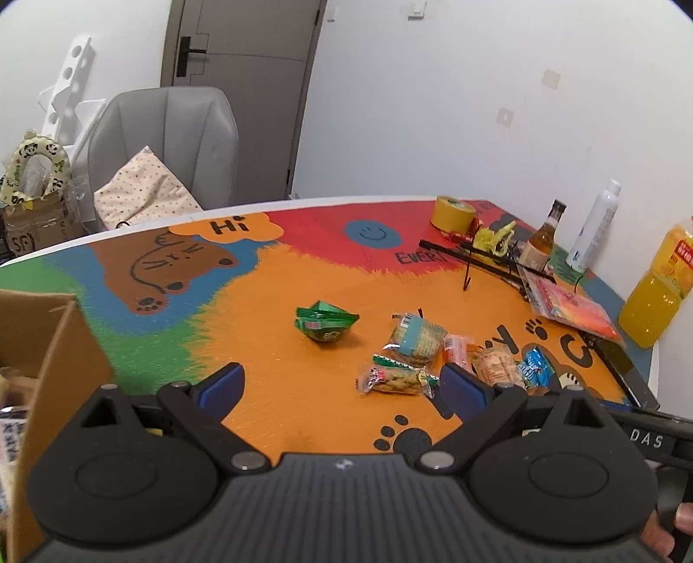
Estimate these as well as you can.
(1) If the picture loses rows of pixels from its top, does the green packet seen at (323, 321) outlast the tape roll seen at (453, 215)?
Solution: Yes.
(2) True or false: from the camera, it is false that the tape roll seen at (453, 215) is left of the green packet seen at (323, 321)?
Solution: True.
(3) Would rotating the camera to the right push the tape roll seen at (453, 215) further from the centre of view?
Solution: No.
